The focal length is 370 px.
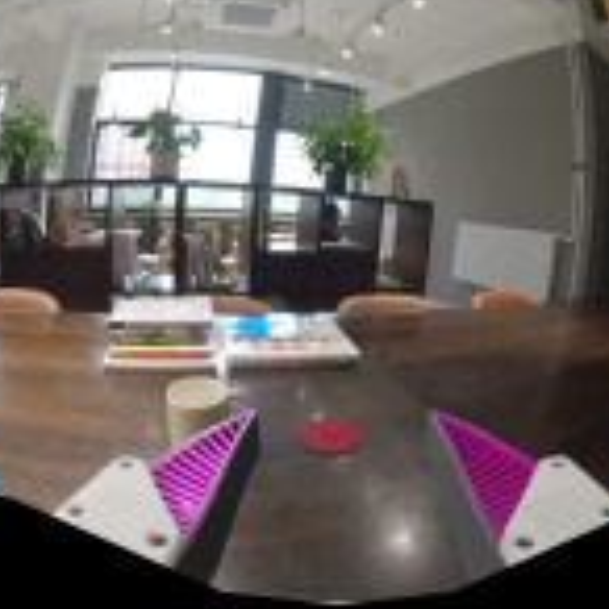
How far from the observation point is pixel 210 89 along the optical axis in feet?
17.786

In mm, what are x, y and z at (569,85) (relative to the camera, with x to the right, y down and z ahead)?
(2522, -2080, 2314)

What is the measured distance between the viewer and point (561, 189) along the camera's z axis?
268.4 centimetres

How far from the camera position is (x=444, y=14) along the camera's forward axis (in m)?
3.329

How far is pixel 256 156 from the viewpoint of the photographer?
5.947 meters

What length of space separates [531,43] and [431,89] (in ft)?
6.696

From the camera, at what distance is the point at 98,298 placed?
65.81 inches

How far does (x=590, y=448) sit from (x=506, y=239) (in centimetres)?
354.1

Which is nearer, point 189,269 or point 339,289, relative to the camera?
point 189,269

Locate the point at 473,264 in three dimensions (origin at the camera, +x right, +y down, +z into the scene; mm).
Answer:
(1960, -442, 3919)

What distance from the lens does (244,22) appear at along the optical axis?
9.986ft

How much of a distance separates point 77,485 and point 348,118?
6.798 ft

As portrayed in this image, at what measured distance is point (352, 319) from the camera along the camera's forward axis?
1106mm

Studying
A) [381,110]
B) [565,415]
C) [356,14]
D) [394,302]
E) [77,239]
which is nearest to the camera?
[565,415]

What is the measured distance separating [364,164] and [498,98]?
9.148ft

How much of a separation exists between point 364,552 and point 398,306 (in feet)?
3.446

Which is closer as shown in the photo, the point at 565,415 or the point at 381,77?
the point at 565,415

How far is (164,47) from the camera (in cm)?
453.9

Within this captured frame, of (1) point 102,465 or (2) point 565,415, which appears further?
(2) point 565,415

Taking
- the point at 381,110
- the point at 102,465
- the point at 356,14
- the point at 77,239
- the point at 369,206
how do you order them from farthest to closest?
the point at 381,110 > the point at 356,14 > the point at 369,206 > the point at 77,239 > the point at 102,465

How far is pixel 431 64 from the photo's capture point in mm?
4480

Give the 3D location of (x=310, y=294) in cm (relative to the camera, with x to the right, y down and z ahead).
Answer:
(3.3, -5.6, 198.2)

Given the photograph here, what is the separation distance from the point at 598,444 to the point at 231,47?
21.360ft
